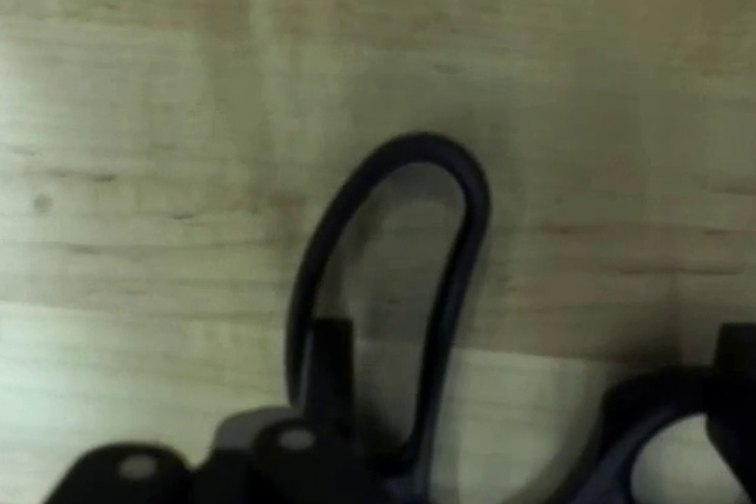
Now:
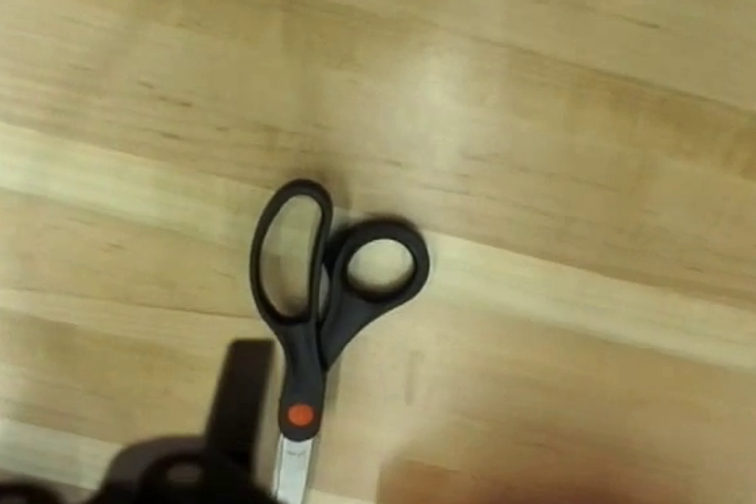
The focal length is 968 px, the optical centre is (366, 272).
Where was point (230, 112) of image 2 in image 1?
[181, 166]
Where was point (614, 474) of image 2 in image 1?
out of view
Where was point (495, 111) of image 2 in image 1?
[747, 56]
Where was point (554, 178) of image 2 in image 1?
out of view
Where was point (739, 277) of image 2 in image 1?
out of view
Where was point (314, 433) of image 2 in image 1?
out of view
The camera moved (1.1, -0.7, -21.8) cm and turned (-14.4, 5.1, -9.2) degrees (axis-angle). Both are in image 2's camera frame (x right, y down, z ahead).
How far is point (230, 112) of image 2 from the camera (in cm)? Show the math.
Same point in image 1: (181, 166)
Lens distortion: small
With the camera's turn undone = (181, 166) rotated by (14.4, -5.1, 9.2) degrees = (116, -136)
Disparity in y = -136 - 112 = -248 px
Pixels from centre = -136 - 272 = -408 px
Depth = (focal length × move down - pixels from centre × move ahead) / disparity = (968 × (-0.7) - (-408) × (-21.8)) / (-248) = (-677.6 - 8894.4) / (-248) = -9572 / (-248) = 38.6 cm
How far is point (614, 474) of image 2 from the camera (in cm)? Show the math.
Same point in image 1: out of view, so can't triangulate
Estimated depth ≈ 44.3 cm
